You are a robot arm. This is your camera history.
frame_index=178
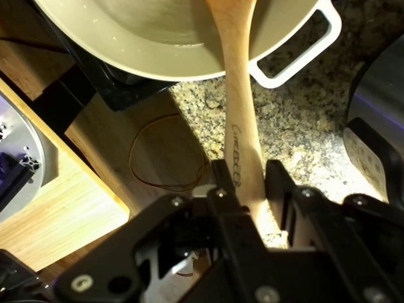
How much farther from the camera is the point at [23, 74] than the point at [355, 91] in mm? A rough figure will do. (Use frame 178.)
Around 874 mm deeper.
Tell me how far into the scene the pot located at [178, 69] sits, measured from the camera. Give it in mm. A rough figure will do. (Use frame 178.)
Roughly 276 mm from the viewpoint.
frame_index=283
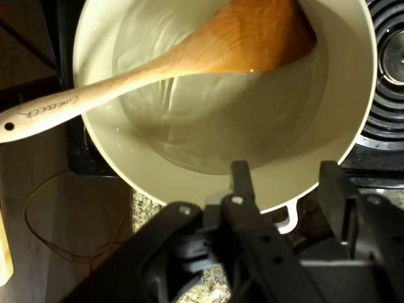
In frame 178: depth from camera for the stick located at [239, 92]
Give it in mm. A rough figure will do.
It's 175 mm away.
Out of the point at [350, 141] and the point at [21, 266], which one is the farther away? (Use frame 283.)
The farther one is the point at [21, 266].
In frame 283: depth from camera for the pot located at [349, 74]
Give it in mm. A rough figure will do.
Depth: 319 mm.
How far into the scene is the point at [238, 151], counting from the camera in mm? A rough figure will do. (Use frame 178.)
Approximately 169 mm.
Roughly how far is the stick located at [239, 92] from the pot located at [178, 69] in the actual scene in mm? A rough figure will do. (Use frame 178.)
The distance is about 116 mm.
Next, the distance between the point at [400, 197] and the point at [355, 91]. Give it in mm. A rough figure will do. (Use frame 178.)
Just about 147 mm.
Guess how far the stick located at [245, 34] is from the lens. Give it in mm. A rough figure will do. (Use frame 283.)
I'd estimate 335 mm.
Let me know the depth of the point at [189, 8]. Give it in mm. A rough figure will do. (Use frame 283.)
Roughly 357 mm from the viewpoint.
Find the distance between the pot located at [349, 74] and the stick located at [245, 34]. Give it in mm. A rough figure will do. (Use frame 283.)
About 103 mm, straight-line.
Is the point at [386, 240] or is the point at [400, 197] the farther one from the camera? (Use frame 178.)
I'd go with the point at [400, 197].
